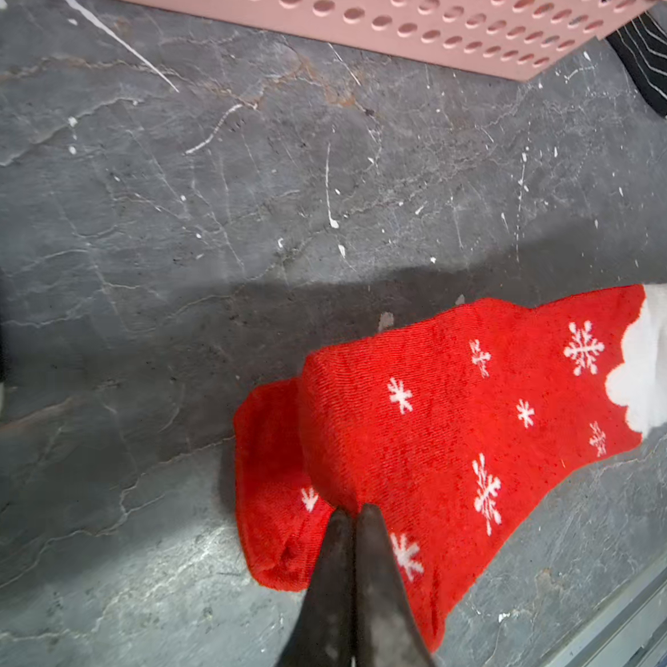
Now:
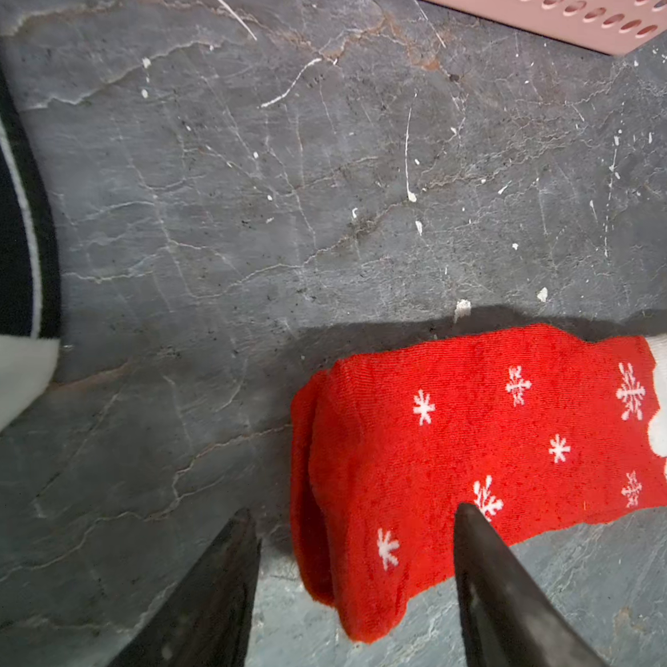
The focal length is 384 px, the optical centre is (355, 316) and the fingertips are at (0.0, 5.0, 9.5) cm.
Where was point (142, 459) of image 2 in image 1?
[89, 483]
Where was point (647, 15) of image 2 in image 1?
[537, 50]
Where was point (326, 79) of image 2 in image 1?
[247, 123]
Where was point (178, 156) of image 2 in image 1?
[108, 205]
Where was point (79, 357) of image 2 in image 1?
[23, 396]
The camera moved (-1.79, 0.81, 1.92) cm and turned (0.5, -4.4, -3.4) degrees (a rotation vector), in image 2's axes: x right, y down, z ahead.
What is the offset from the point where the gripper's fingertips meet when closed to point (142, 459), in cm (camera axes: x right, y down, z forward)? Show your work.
In image 1: (89, 483)
Lens distortion: small
Corrected for the turn = (89, 483) rotated by (-0.5, 4.4, 3.4) degrees = (121, 464)
Shift in x = 121 - 142 = -21 px
Pixels from centre = 121 - 355 = -234 px
Depth = (focal length * move right - pixels from centre * move ahead) / shift = (384 * (-1.79) - (-234) * 1.92) / (-21) = (-687.36 - (-449.28)) / (-21) = -238.08 / (-21) = 11.3 cm
Right of the camera ~ -6.3 cm
Down from the camera ~ 4.0 cm
From the fingertips = (right, down, depth) - fingertips = (-6.3, 4.0, 11.3) - (0.0, 5.0, 9.5) = (-6.3, -1.0, 1.8) cm
Would closing now pinch that exact spot? no
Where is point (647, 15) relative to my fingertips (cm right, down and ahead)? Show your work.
In image 1: (537, 50)
Lens distortion: small
Corrected for the turn = (537, 50) rotated by (-0.5, 4.4, 3.4) degrees = (590, 56)
Shift in x = 590 - 647 = -57 px
Pixels from centre = 590 - 355 = 235 px
Depth = (focal length * move right - pixels from centre * move ahead) / shift = (384 * (-1.79) - 235 * 1.92) / (-57) = (-687.36 - 451.2) / (-57) = -1138.56 / (-57) = 20.0 cm
Right of the camera ~ 15.3 cm
Down from the camera ~ -14.7 cm
From the fingertips = (right, down, depth) - fingertips = (15.3, -14.7, 20.0) - (0.0, 5.0, 9.5) = (15.3, -19.7, 10.5) cm
Would closing now pinch that exact spot? no
